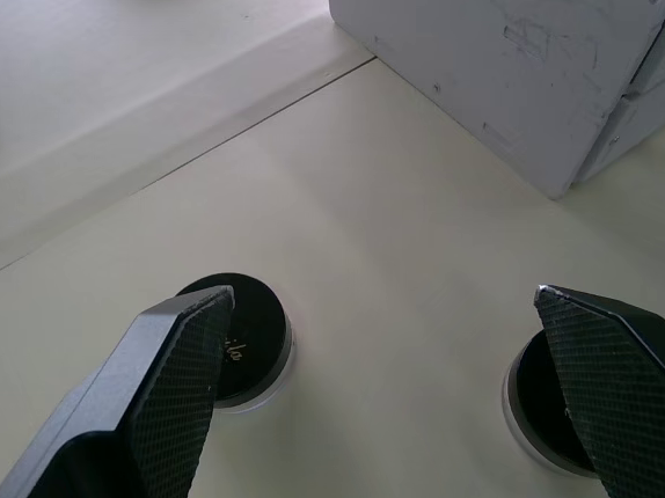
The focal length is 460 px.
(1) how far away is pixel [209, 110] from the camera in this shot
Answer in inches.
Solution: About 10.7 in from the camera.
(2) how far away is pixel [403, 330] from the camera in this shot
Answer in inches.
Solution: About 7.4 in from the camera.
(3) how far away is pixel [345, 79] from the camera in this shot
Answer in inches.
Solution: About 10.8 in from the camera.
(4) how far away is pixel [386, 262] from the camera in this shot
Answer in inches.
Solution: About 8.1 in from the camera.
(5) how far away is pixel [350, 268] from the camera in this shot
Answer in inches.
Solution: About 8.2 in from the camera.
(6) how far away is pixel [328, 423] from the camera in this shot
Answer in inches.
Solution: About 6.7 in from the camera.
